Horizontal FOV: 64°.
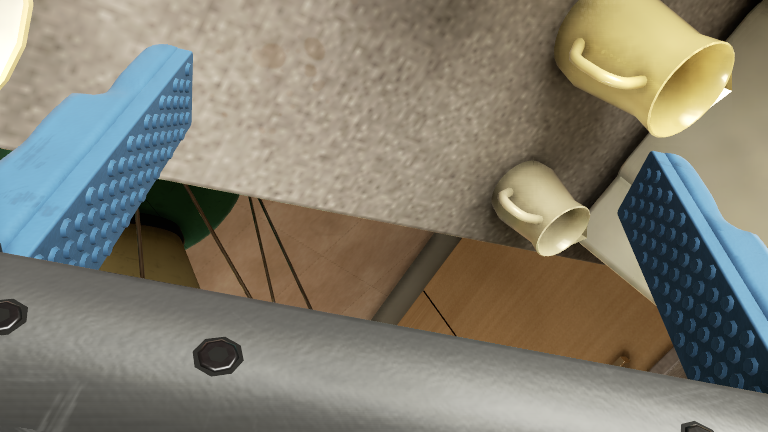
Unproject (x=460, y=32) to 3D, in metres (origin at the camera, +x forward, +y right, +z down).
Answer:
(0.515, 0.064, -0.154)

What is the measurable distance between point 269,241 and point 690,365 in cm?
183.5

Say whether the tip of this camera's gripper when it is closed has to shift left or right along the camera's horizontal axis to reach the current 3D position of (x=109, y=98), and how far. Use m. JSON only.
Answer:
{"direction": "left", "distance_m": 0.060}

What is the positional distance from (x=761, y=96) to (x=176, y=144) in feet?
2.273

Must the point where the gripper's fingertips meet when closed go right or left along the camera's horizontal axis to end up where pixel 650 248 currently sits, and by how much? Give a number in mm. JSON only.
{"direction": "right", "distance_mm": 52}

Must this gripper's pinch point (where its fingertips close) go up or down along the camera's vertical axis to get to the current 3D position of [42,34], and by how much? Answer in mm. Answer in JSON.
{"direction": "up", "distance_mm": 89}

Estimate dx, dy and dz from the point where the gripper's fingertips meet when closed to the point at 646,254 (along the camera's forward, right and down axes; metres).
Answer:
(-0.010, 0.052, 0.028)

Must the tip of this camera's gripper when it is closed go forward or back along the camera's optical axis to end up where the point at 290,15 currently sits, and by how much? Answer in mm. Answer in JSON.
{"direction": "forward", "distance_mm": 281}

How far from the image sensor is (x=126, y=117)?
4.45 inches

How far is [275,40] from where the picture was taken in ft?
1.441

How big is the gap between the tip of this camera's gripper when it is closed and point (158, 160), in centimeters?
6.1

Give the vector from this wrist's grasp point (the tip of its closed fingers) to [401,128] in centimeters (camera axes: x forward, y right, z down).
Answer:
(40.3, 0.7, -6.0)

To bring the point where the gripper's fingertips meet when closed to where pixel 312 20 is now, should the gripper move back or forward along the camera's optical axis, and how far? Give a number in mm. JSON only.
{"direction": "forward", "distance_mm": 292}

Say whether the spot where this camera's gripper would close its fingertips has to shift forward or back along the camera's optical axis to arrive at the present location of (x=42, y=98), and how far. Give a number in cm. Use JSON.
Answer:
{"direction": "forward", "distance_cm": 23.7}

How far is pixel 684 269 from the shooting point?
0.126 m

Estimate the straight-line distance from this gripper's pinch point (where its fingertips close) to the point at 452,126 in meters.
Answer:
0.442

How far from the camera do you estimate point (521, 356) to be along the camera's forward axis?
0.223 ft

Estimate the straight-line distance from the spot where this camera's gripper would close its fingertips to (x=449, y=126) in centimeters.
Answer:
44.0

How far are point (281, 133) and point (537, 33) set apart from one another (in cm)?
25.2

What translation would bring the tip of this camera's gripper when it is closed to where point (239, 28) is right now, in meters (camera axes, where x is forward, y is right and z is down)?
(0.270, -0.108, -0.109)
